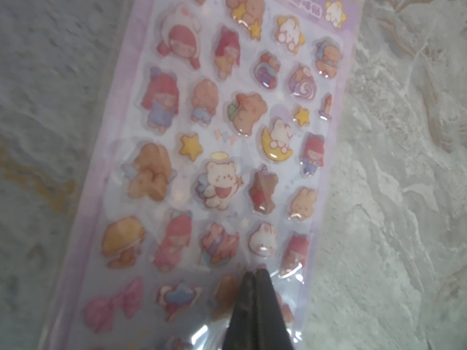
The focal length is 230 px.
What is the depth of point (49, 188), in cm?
7.1
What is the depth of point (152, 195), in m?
0.080
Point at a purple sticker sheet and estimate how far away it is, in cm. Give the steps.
Pixel: (236, 118)
Endpoints: (98, 134), (328, 176)
Size in the image = sqrt((328 - 98)**2 + (176 - 134)**2) = 234 px
Physical size ~ 9.6 cm
Depth = focal length * physical size / size in the image = 230 * 9.6 / 234 = 9.4 cm
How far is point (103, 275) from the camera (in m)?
0.075
